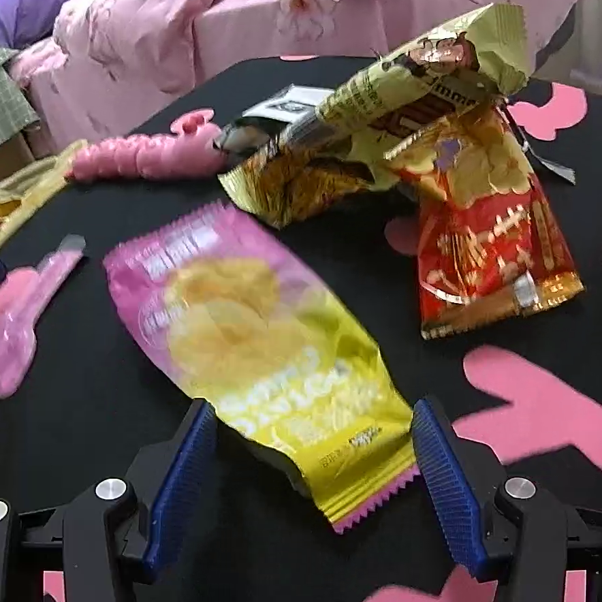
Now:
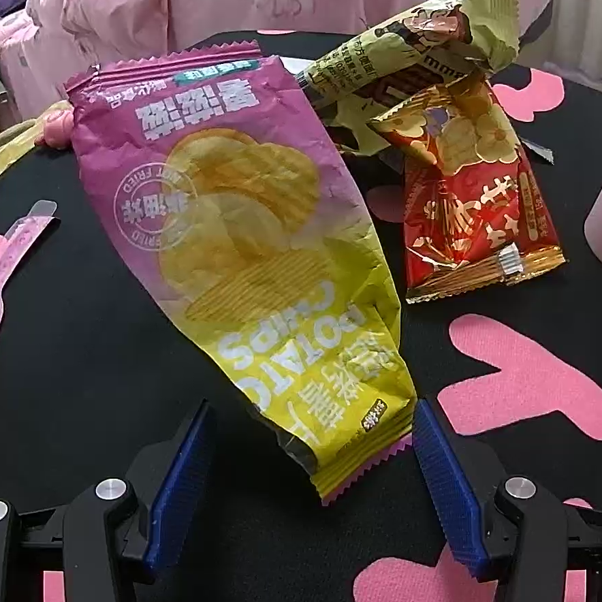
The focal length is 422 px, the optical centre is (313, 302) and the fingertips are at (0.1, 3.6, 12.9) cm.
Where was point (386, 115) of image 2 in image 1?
[396, 151]
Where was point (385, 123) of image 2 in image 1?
[395, 159]
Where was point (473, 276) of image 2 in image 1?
[487, 309]
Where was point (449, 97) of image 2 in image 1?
[461, 127]
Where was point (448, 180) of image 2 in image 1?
[461, 214]
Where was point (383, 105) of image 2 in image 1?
[396, 137]
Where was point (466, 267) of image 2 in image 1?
[479, 301]
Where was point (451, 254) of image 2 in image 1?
[465, 288]
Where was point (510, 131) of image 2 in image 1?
[522, 159]
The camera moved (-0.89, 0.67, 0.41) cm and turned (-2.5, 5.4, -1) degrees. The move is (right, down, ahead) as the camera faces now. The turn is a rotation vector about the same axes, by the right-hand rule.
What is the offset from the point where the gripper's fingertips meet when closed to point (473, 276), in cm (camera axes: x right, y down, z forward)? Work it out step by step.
Same point in image 1: (487, 309)
Lens distortion: small
Corrected for the turn = (487, 309) rotated by (2.5, -5.4, 1) degrees = (442, 293)
Disparity in x = 442 - 473 = -31 px
Pixels from centre = 442 - 313 = 129 px
Depth = (focal length · move right - pixels from centre · move ahead) / disparity = (422 · (-0.89) - 129 · 0.41) / (-31) = (-375.58 - 52.89) / (-31) = -428.47 / (-31) = 13.8 cm
Right of the camera ≈ 5.5 cm
Down from the camera ≈ -0.9 cm
Offset = (right, down, depth) - fingertips = (5.5, -0.9, 13.8) - (0.1, 3.6, 12.9) = (5.4, -4.5, 0.9) cm
Between the fingers? no
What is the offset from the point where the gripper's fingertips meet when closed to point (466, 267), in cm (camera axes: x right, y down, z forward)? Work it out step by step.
Same point in image 1: (479, 301)
Lens distortion: small
Corrected for the turn = (479, 301) rotated by (2.5, -5.4, 1) degrees = (435, 285)
Disparity in x = 435 - 466 = -31 px
Pixels from centre = 435 - 313 = 122 px
Depth = (focal length · move right - pixels from centre · move ahead) / disparity = (422 · (-0.89) - 122 · 0.41) / (-31) = (-375.58 - 50.02) / (-31) = -425.6 / (-31) = 13.7 cm
Right of the camera ≈ 5.2 cm
Down from the camera ≈ -1.2 cm
Offset = (right, down, depth) - fingertips = (5.2, -1.2, 13.7) - (0.1, 3.6, 12.9) = (5.1, -4.8, 0.8) cm
Between the fingers? no
